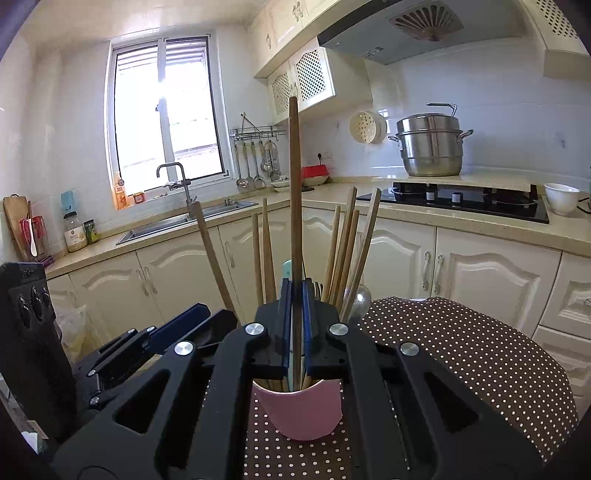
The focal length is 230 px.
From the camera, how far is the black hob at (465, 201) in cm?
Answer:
60.8 centimeters
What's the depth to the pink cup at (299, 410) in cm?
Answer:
15.6 centimeters
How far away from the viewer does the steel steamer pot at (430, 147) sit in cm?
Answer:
70.8 centimeters
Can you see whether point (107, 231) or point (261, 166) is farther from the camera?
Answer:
point (261, 166)
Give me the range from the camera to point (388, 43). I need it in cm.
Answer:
74.7 centimeters
